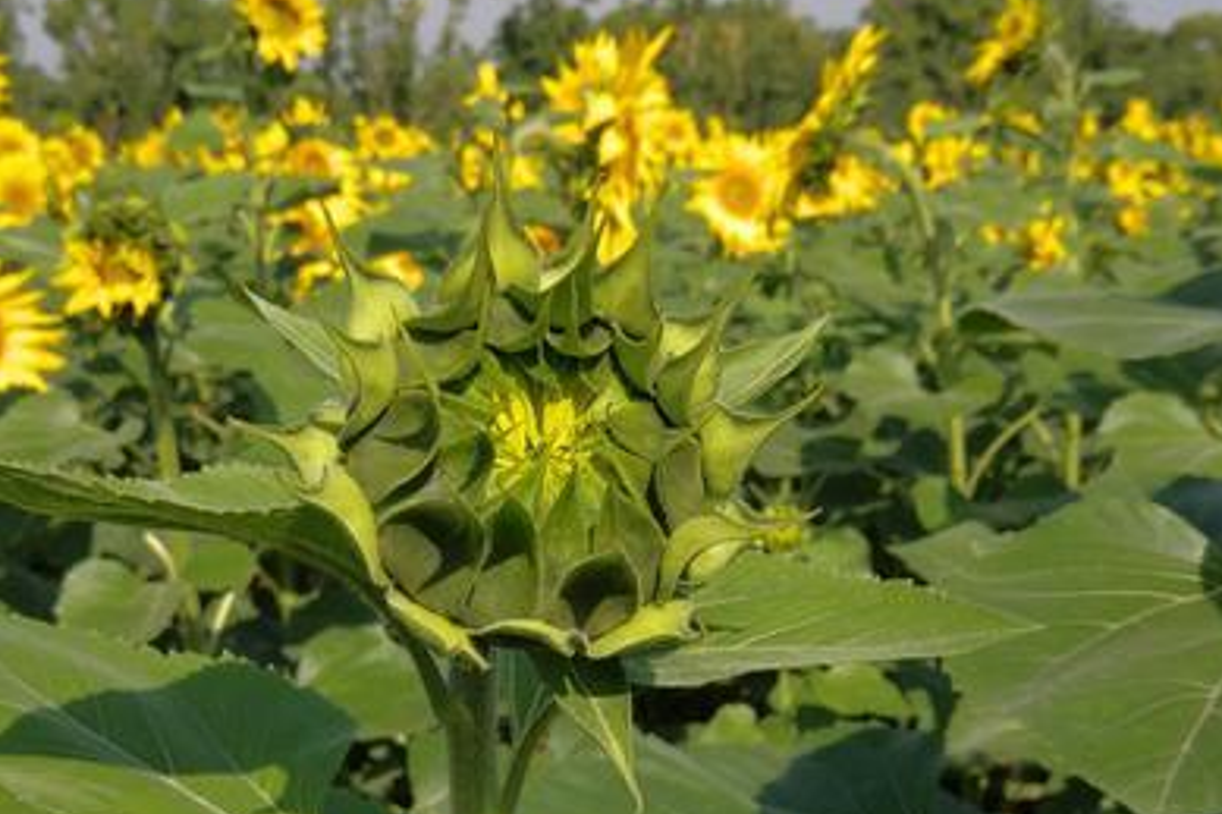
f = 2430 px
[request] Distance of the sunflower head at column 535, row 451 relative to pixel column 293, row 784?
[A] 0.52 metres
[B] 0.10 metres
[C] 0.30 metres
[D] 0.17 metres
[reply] D
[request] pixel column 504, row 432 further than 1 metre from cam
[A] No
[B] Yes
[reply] A
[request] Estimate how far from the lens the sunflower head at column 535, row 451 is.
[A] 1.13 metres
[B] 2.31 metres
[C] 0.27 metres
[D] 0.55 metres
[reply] D
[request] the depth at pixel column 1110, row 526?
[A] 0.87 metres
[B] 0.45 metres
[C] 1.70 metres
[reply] A
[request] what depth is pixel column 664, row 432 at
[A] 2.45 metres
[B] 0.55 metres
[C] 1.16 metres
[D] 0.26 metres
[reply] B
